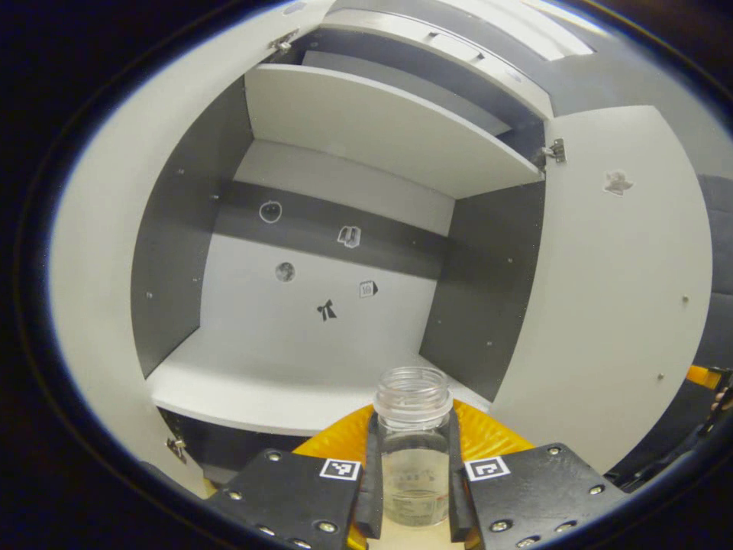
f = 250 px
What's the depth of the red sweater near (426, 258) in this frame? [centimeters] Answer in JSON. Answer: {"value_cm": null}
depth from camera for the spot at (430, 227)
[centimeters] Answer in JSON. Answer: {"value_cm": 53.5}
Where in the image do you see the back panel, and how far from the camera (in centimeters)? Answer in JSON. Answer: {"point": [321, 275], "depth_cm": 47.6}
